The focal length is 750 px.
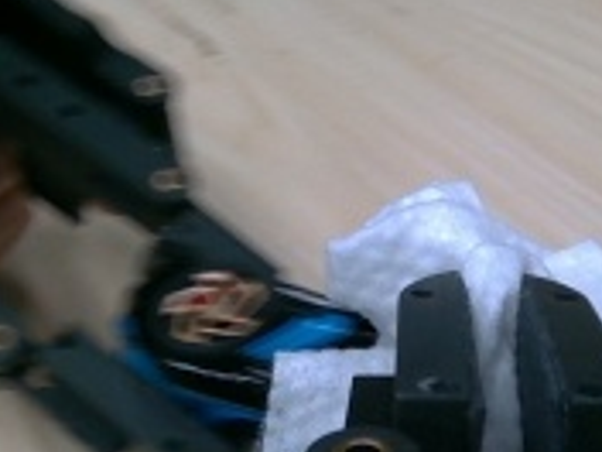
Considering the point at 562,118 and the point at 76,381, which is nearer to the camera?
the point at 76,381

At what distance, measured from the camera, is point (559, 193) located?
0.778 ft

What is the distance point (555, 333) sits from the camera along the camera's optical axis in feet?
0.262

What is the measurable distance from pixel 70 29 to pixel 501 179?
0.465ft

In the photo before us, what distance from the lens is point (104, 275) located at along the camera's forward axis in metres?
0.240

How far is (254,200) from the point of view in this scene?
0.841 ft

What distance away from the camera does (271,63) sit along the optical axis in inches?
12.56

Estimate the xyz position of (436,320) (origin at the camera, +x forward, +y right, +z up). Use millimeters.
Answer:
(85, 16, -11)

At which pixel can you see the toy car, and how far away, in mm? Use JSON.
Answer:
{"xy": [237, 323], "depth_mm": 136}

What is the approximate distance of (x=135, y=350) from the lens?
0.464ft

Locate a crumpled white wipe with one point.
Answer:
[460,255]

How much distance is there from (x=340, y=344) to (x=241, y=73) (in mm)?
216

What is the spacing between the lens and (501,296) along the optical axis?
0.096 meters

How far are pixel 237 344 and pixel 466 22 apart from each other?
0.234m

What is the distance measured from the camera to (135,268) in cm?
24.1

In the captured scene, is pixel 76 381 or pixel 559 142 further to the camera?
pixel 559 142

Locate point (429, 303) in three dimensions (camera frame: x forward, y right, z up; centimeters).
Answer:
(8.9, 1.6, -0.9)

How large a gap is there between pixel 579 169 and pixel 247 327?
0.506 ft

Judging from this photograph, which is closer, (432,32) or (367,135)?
(367,135)
